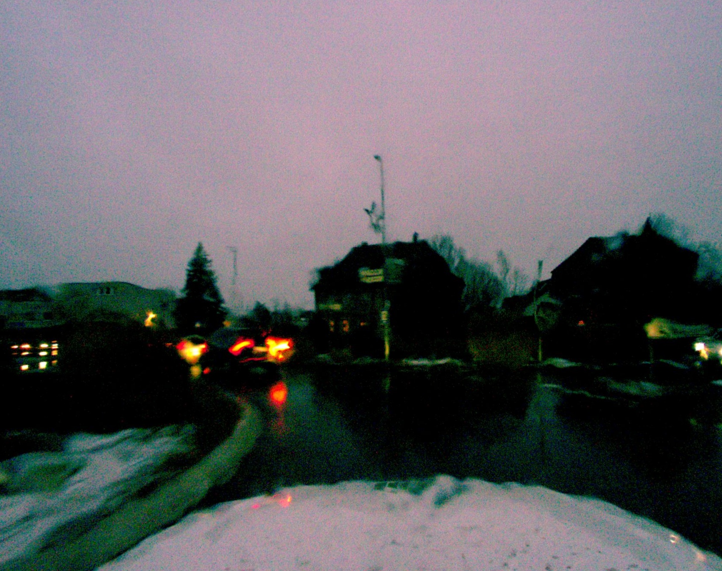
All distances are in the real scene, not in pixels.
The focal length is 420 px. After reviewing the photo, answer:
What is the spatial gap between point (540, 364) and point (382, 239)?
26.1 ft

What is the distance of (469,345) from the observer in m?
16.1

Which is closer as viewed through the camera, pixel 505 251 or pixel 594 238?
pixel 505 251

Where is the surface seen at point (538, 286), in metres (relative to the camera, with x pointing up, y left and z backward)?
(-0.01, -6.70, -15.36)

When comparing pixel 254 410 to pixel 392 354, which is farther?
pixel 392 354

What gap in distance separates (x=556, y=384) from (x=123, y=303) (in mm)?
80238

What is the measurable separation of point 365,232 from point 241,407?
1184 centimetres

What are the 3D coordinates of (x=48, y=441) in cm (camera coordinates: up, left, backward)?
(-164, 329, -473)

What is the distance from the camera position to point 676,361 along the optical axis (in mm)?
14139

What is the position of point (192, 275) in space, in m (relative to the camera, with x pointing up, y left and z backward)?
(1.19, 24.16, -64.68)

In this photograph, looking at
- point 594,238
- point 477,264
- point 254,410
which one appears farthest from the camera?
point 594,238

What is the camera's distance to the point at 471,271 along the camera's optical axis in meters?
23.8

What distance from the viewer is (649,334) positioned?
9.46 m

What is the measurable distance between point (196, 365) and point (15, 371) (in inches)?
215

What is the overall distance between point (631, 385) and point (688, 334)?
1815 millimetres

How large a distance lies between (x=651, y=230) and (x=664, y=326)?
12.8 meters

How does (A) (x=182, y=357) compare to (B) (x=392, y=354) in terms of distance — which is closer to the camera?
(A) (x=182, y=357)

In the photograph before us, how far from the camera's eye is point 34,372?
32.1ft

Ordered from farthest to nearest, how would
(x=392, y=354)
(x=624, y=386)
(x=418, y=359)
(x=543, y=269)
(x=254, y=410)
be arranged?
(x=392, y=354) → (x=418, y=359) → (x=543, y=269) → (x=624, y=386) → (x=254, y=410)

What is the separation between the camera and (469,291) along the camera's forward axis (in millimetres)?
25047

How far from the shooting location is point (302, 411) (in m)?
7.34

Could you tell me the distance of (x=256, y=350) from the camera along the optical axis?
47.6 feet

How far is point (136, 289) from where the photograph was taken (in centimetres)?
7992
